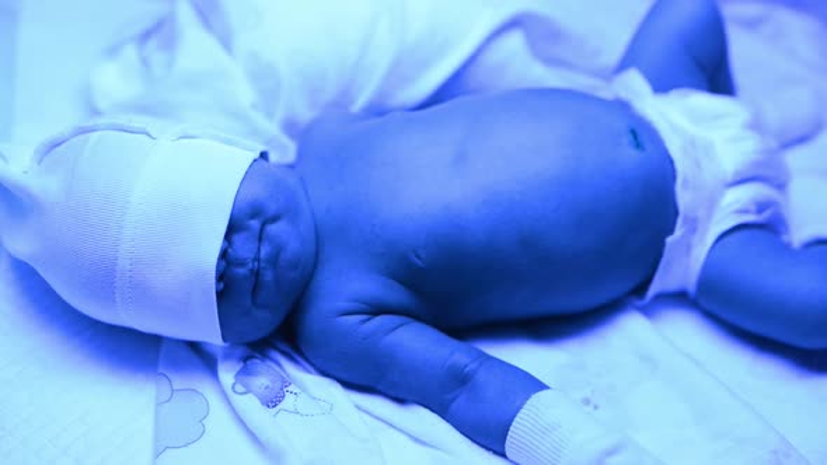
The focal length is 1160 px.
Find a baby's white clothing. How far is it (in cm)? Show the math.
Location: (707, 172)
Edges: (687, 88), (693, 293)
Size in pixels = sqrt((693 - 687)**2 + (293 - 88)**2) = 205 px
Real size ~ 11.5 cm
Depth = focal length * real size / size in pixels = 1160 * 11.5 / 205 = 65.1 cm
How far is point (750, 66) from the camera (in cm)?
76.6
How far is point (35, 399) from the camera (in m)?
0.573
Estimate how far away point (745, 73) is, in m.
0.764
